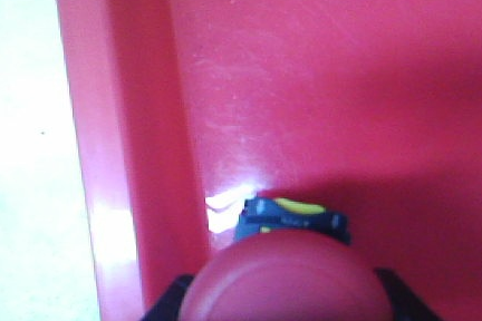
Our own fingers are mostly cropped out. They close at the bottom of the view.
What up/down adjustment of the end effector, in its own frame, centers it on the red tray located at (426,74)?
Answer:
It's 3.8 cm up.
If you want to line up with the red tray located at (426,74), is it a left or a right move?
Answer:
Should be right.
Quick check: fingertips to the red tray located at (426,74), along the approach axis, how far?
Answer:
Estimated 7.3 cm.
